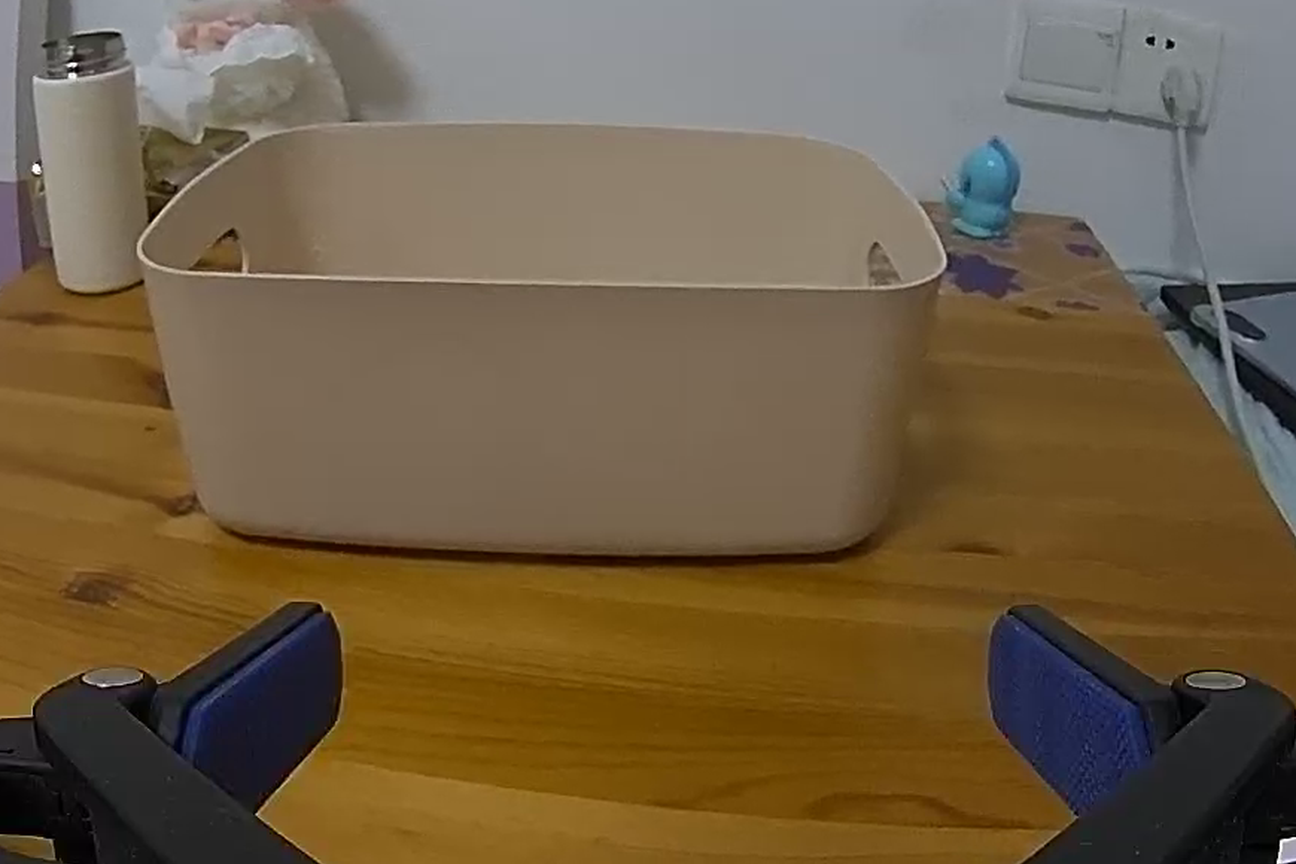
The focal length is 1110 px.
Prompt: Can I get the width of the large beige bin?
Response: The estimated width of the large beige bin is 10.3 inches.

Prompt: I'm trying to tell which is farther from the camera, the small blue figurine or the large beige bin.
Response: For the small blue figurine versus the large beige bin, the deeper object is the small blue figurine.

